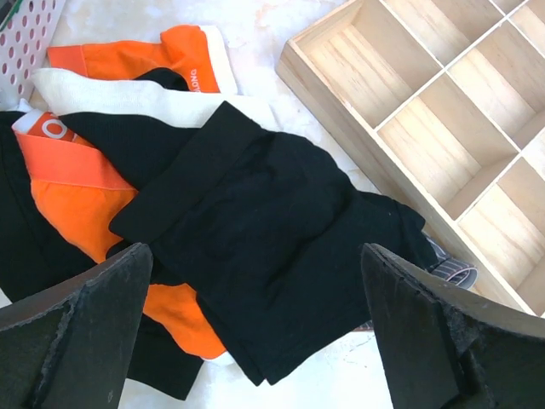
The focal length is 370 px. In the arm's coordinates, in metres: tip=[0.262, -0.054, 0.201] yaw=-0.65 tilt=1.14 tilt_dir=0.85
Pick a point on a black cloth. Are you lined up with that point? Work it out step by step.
Black cloth: pixel (270, 230)
Going straight down, the gripper lands at: (230, 273)
Gap right in the picture: about 0.028 m
Gap up in the picture: about 0.031 m
Picture right, in the arm's axes = (cos(yaw), sin(yaw)) = (cos(-0.65), sin(-0.65)) = (0.796, -0.605)
Picture up, in the arm's axes = (-sin(yaw), cos(yaw)) = (0.605, 0.796)
Move = gap right * picture right + gap up * picture up = 0.028 * (0.796, -0.605) + 0.031 * (0.605, 0.796) = (0.041, 0.008) m
Target = tip + move = (0.262, -0.054) + (0.041, 0.008) = (0.303, -0.046) m
Length of the move = sqrt(0.041^2 + 0.008^2) = 0.042 m
Lined up (within 0.02 m)? 0.042 >= 0.02, so no
